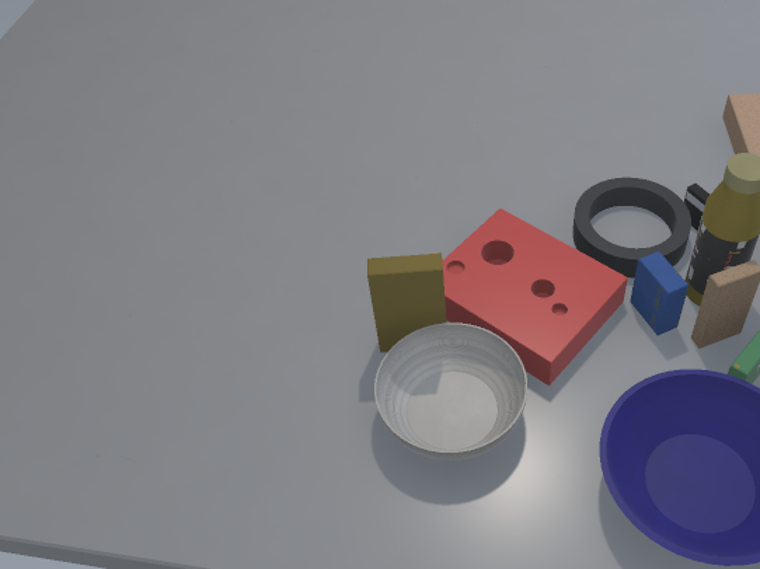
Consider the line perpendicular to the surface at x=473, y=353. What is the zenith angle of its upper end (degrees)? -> 51°
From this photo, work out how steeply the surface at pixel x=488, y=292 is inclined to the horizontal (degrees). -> 0°
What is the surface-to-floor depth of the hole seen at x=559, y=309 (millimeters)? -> 8 millimeters
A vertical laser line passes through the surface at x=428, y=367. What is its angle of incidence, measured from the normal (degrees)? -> 39°
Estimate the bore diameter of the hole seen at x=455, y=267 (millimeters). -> 16 millimeters
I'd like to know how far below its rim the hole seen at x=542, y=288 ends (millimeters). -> 18 millimeters
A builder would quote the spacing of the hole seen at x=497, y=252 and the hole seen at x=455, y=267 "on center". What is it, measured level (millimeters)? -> 39 millimeters
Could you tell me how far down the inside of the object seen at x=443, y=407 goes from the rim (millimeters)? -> 35 millimeters
